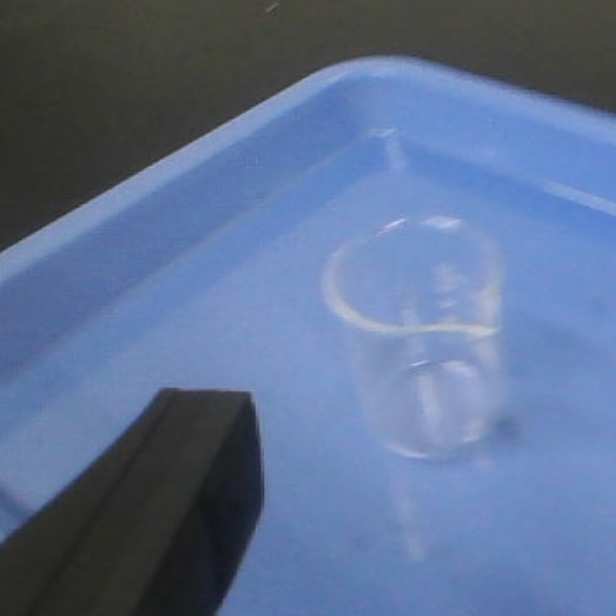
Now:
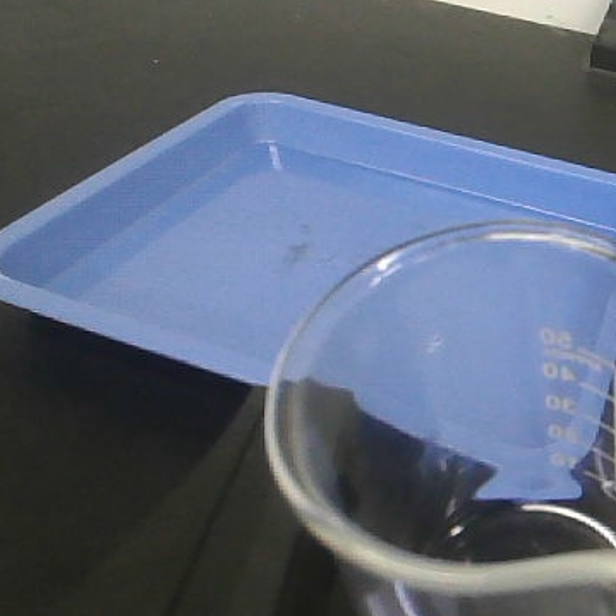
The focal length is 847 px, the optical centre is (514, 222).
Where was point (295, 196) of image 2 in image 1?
[408, 231]
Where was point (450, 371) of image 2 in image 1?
out of view
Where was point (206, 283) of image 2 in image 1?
hidden
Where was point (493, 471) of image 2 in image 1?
out of view
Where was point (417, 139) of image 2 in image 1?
[609, 139]
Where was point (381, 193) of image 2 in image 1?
[544, 229]
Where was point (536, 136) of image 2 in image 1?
out of view
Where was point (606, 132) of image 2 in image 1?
out of view
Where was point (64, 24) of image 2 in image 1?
out of view
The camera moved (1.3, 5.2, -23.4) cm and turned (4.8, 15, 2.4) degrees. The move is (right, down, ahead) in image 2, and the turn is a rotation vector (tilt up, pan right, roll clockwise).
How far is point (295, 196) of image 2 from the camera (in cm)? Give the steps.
In image 1: (408, 231)
Lens distortion: small
Corrected for the turn = (408, 231) rotated by (-4.8, -15, -2.4) degrees = (170, 315)
Shift in x = 170 - 295 = -125 px
Pixels from centre = 170 - 514 = -344 px
Depth = (focal length * move right - pixels from centre * move ahead) / shift = (847 * 1.3 - (-344) * (-23.4)) / (-125) = (1101.1 - 8049.6) / (-125) = -6948.5 / (-125) = 55.6 cm
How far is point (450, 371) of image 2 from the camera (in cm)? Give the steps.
In image 1: out of view, so can't triangulate
Estimated depth ≈ 13.4 cm
